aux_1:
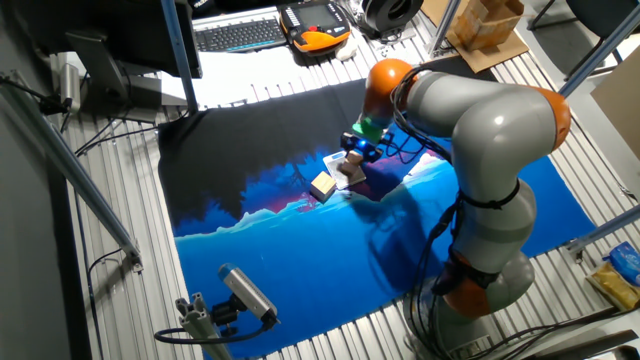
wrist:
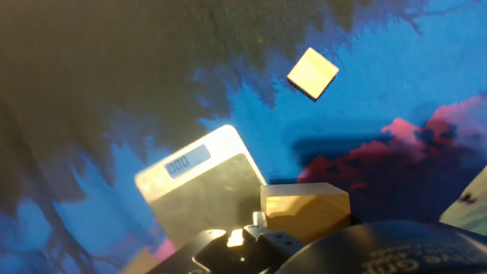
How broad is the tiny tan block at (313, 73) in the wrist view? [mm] about 31 mm
